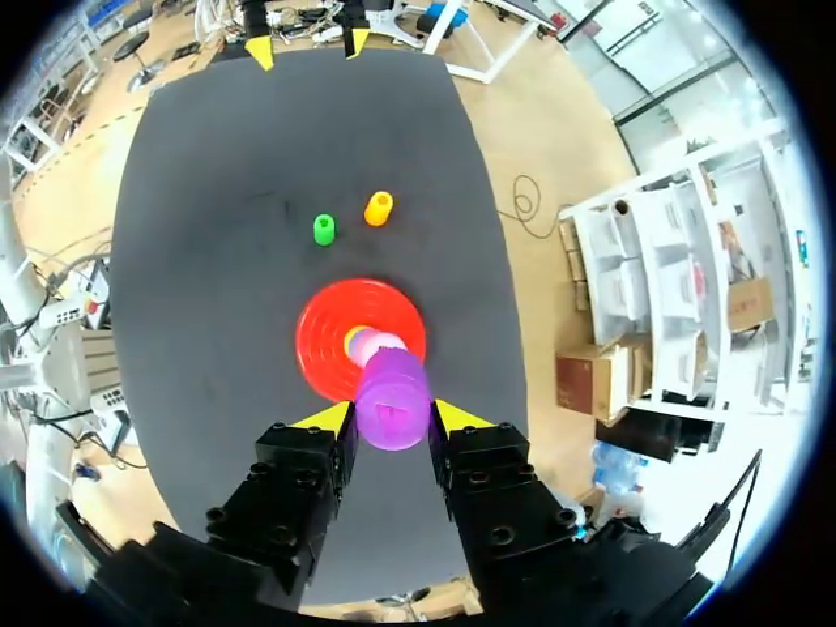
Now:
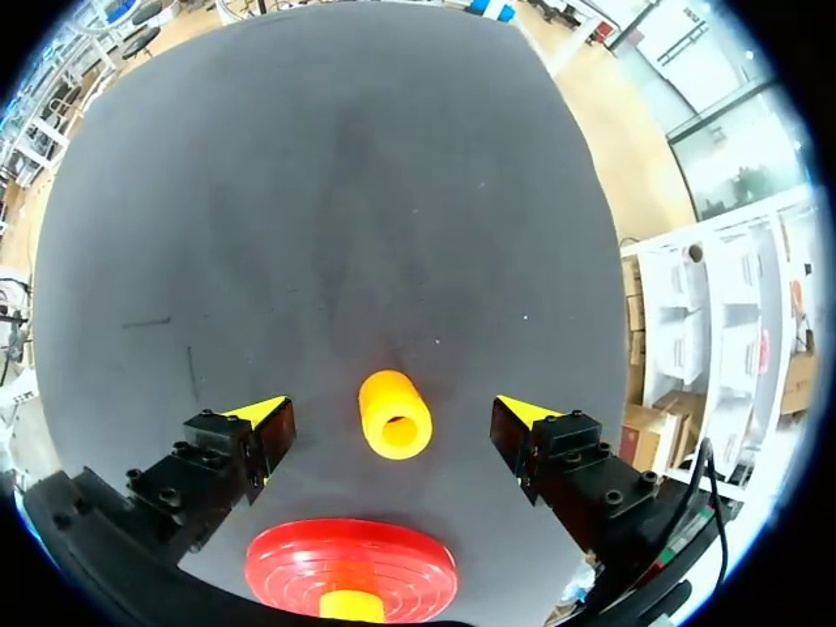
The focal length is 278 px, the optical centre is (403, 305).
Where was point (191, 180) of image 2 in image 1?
[287, 140]
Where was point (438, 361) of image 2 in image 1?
[398, 202]
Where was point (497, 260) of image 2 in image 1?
[419, 170]
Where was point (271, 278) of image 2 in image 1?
[333, 175]
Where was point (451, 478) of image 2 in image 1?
[410, 254]
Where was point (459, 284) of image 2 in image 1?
[405, 177]
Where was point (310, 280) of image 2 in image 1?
[349, 176]
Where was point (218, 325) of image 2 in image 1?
[309, 193]
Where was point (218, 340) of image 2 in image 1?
[309, 198]
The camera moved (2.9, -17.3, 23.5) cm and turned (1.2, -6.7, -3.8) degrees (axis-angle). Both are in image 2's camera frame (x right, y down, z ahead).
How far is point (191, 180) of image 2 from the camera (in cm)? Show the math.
Same point in image 1: (287, 140)
Lens distortion: too large to triangulate
Estimated depth ~ 13.8 cm
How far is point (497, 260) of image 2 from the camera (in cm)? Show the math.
Same point in image 1: (419, 170)
Lens distortion: too large to triangulate
Estimated depth ~ 16.0 cm
